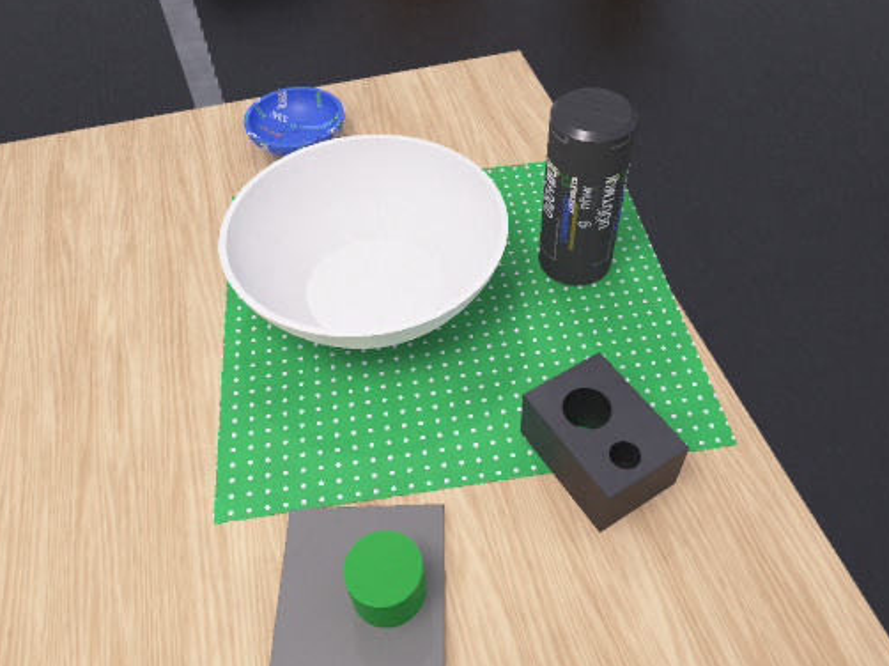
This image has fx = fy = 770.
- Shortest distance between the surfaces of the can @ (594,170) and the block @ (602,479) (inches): 3.4
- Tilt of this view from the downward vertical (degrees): 38
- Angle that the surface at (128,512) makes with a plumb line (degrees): 90
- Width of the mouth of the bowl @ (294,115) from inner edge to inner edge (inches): 3.0
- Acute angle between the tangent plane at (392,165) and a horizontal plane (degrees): 61
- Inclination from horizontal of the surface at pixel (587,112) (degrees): 0
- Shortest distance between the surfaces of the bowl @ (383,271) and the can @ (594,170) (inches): 1.0
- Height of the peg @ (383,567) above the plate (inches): 1.2
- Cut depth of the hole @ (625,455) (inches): 0.9
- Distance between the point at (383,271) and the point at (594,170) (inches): 6.9
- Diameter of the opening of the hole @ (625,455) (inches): 0.7
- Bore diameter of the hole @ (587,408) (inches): 1.1
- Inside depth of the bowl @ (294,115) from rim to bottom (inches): 0.9
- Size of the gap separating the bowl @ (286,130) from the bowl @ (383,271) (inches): 2.6
